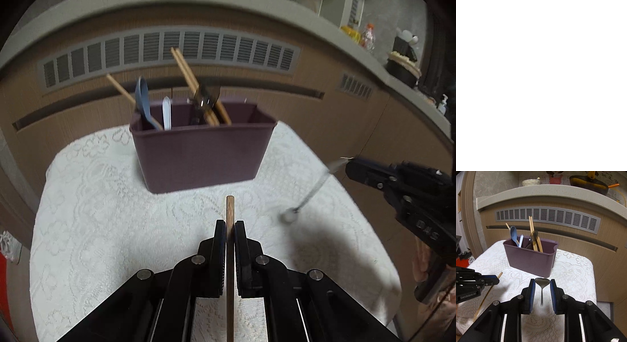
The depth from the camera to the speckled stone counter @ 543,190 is 10.2 inches.
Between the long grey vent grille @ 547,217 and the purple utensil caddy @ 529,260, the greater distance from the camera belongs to the long grey vent grille.
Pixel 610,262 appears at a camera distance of 13.5 inches.
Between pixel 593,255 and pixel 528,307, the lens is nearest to pixel 528,307.
